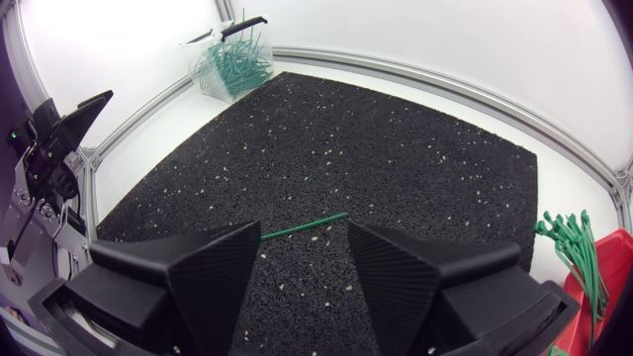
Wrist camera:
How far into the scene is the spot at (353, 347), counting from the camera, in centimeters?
15.0 cm from the camera.
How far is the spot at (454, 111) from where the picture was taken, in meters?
The camera is 0.356 m from the spot at (454, 111).
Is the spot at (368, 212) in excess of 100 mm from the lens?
Yes
